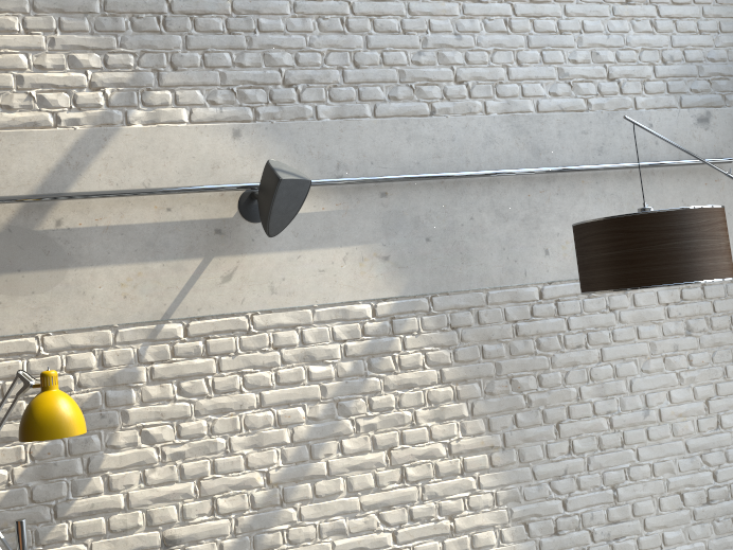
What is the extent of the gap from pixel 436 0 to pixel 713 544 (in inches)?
111

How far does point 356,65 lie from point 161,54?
2.81ft

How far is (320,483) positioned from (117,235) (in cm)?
129

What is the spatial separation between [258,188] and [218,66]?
1.87ft

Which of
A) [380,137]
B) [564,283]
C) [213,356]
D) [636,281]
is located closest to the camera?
[636,281]

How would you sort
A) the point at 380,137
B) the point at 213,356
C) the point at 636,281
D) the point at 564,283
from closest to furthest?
the point at 636,281 < the point at 213,356 < the point at 380,137 < the point at 564,283

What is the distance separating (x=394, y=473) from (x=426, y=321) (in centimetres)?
64

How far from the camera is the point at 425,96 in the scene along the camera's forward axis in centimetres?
415

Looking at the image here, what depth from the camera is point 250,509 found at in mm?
3749

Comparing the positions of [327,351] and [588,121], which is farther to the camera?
[588,121]

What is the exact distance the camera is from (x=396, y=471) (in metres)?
3.98

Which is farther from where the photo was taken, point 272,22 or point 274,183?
point 272,22

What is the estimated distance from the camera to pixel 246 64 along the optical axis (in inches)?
152

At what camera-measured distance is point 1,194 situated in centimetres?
346

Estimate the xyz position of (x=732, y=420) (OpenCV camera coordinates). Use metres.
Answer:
(1.74, 0.68, 4.63)

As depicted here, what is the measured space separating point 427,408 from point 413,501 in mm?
385

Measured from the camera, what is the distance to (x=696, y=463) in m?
4.53

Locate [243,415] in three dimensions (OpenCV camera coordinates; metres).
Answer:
(-0.49, 0.56, 3.76)

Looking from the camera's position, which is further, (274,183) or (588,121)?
(588,121)

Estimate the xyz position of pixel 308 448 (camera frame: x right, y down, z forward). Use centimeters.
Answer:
(-24, 70, 385)

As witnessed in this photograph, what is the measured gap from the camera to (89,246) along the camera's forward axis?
357 cm

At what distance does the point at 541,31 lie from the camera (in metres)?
4.41

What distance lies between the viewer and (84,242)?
3567 mm
